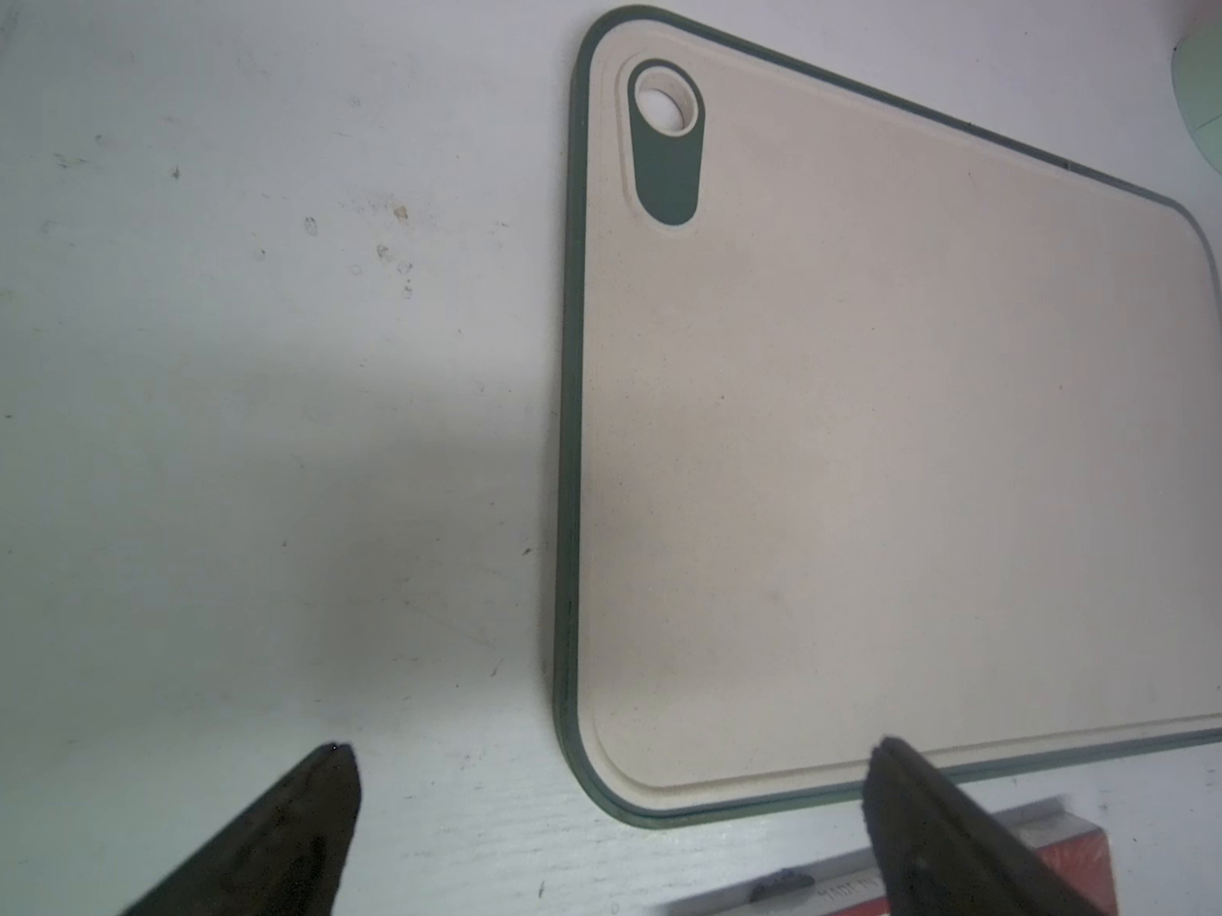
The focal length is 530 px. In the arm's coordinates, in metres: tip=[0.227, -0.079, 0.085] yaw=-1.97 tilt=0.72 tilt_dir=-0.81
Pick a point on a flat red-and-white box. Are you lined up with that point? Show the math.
Flat red-and-white box: pixel (808, 899)
Where the gripper would land if it went straight down: (536, 681)
Offset right in the image ~ 0.093 m
Offset up in the image ~ -0.071 m
Image right, in the arm's axes = (cos(yaw), sin(yaw)) = (cos(-1.97), sin(-1.97)) = (-0.389, -0.921)
Image up, in the arm's axes = (-sin(yaw), cos(yaw)) = (0.921, -0.389)
Move = offset right * image right + offset up * image up = 0.093 * (-0.389, -0.921) + (-0.071) * (0.921, -0.389) = (-0.102, -0.058) m
New position = tip + move = (0.227, -0.079) + (-0.102, -0.058) = (0.125, -0.137) m
Length of the move = sqrt((-0.102)**2 + (-0.058)**2) = 0.117 m
Lined up (within 0.02 m)? 0.117 >= 0.02, so no
